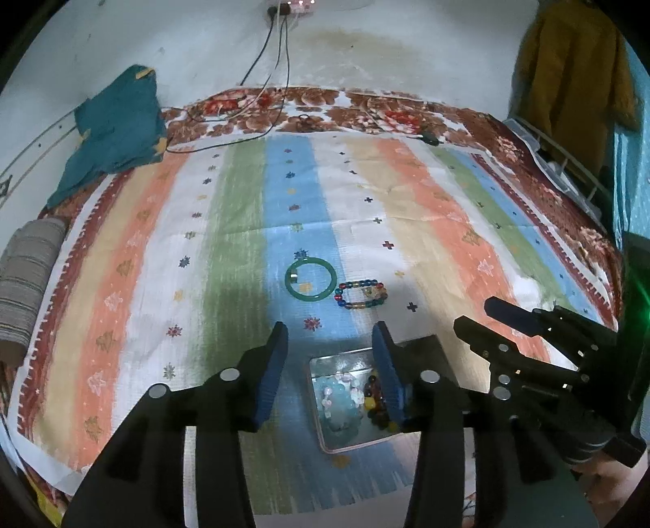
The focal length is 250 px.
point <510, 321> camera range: 6.2 in
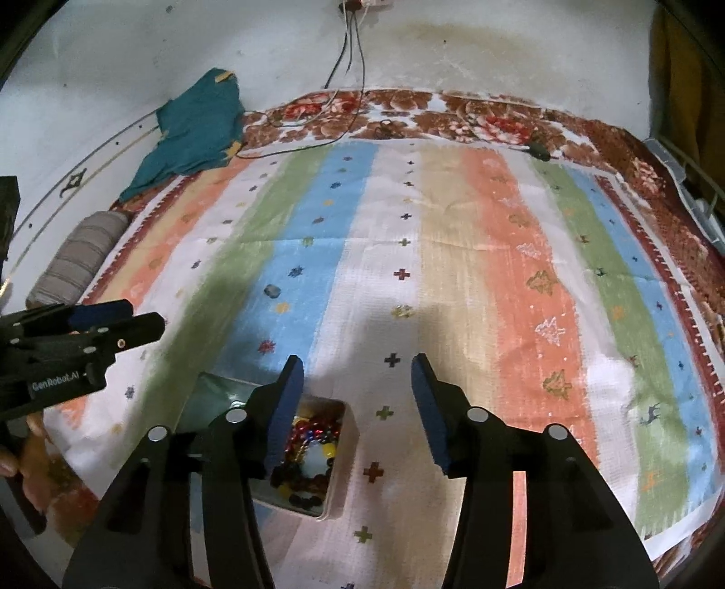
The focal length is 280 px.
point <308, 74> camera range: 29.8 in
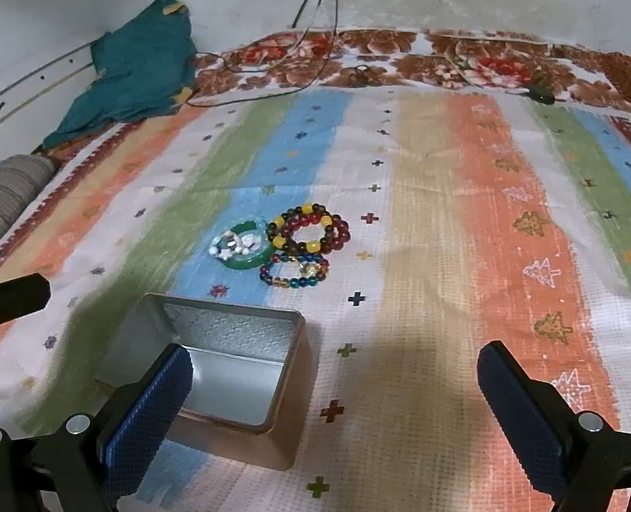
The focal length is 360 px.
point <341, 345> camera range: 11.5 in
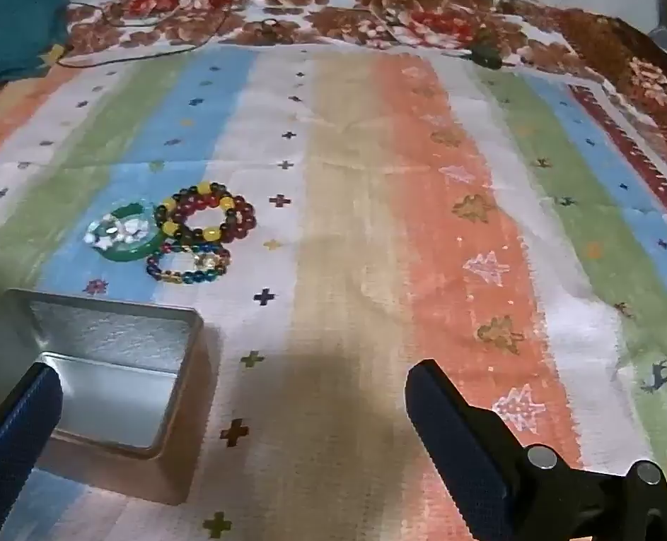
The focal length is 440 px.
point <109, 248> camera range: 13.5 in
